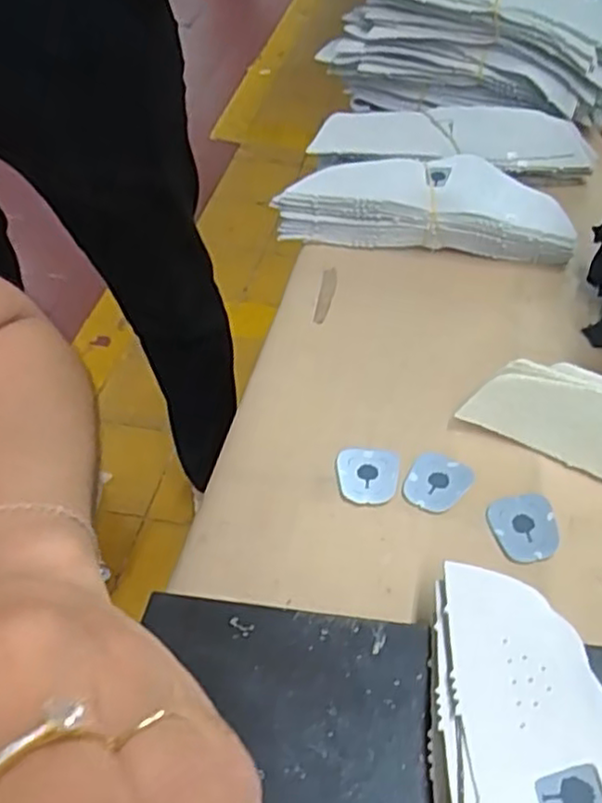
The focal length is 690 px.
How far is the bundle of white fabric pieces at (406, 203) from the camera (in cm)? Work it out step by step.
Opposite edges: (272, 200), (574, 227)
Real span ≈ 21.7 cm
Span in the image = √((574 - 272)² + (227 - 200)²) = 303 px
Distance from the camera = focal length × real span / span in the image = 690 × 21.7 / 303 = 49.4 cm
